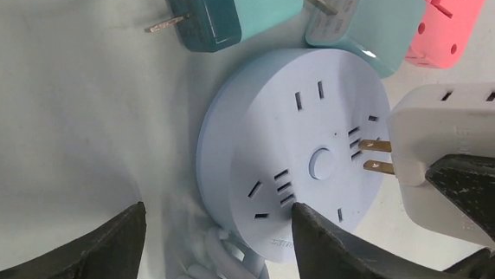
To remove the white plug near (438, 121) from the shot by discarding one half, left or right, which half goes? right
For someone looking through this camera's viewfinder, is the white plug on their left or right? right
